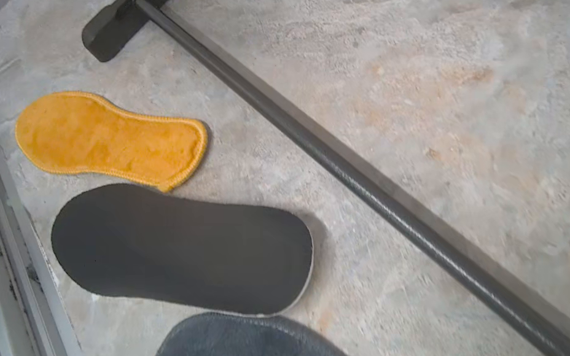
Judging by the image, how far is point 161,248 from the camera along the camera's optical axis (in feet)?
1.033

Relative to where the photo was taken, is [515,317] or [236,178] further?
[236,178]

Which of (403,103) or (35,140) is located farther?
(35,140)

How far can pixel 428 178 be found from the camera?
25.2 cm

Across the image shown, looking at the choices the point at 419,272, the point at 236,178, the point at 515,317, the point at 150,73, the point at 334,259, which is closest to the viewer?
the point at 515,317

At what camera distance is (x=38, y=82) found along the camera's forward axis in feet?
1.627

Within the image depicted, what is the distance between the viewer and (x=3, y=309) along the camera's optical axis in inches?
14.54

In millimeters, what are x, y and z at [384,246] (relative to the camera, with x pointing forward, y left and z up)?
(250, -63, -40)

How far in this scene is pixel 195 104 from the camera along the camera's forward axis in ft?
1.230

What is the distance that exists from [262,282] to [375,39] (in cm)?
18.9

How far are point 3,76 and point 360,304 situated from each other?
19.84 inches

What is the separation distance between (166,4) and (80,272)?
0.264 meters

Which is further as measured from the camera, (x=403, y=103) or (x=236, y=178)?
(x=236, y=178)

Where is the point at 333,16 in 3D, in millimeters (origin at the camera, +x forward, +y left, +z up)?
(342, -43, 127)

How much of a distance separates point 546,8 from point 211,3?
30.4 centimetres

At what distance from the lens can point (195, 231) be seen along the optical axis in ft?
1.004

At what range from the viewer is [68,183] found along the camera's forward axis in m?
0.406

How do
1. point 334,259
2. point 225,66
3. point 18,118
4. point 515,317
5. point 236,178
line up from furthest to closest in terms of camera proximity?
point 18,118, point 225,66, point 236,178, point 334,259, point 515,317

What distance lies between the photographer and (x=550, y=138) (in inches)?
8.90

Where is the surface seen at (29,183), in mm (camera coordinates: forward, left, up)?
(430, 236, -4)

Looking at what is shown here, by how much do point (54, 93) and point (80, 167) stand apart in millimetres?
114

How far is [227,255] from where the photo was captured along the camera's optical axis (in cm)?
28.5

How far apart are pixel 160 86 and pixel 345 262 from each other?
0.247 meters
